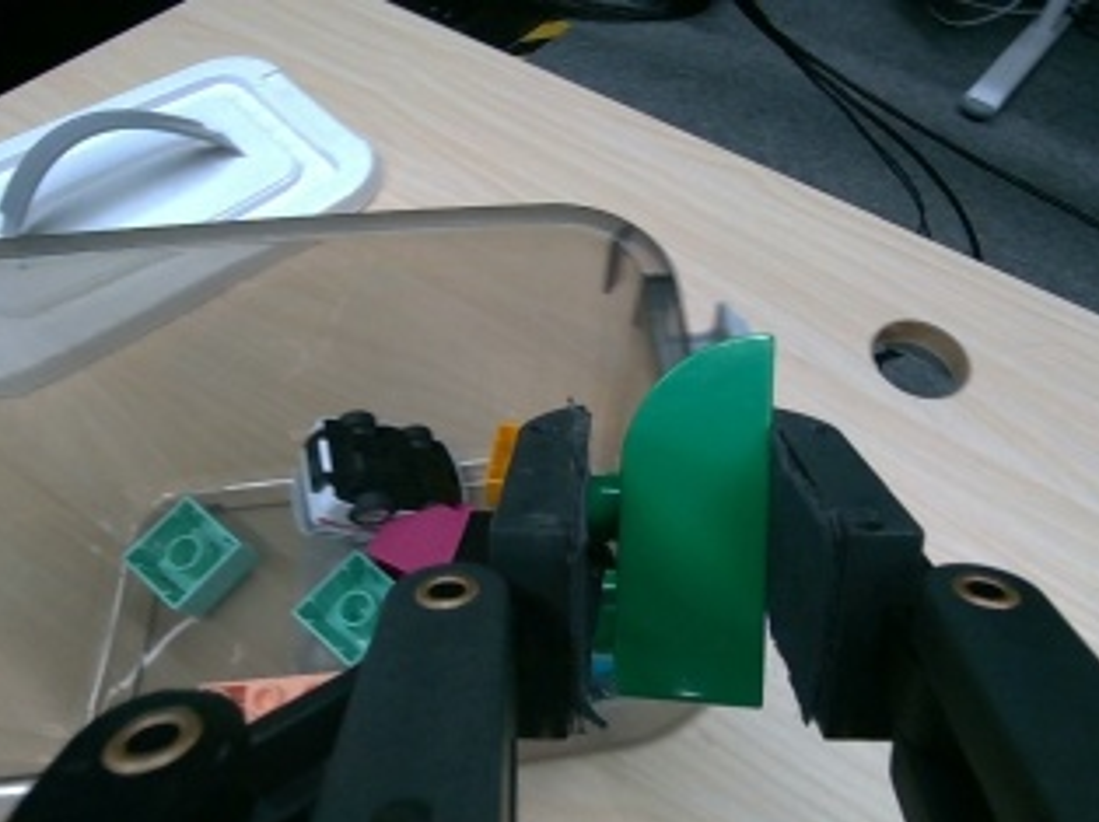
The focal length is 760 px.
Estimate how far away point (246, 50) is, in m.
0.505
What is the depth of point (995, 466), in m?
0.349
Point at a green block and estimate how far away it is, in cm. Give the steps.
Position in the image: (190, 557)
Opposite edges: (158, 525), (225, 592)
Apparent size = √((225 − 158)² + (592 − 525)²) = 95 px
True size ≈ 3.7 cm
Distance = focal length × true size ÷ apparent size = 760 × 3.7 ÷ 95 = 29.6 cm
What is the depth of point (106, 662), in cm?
28.8
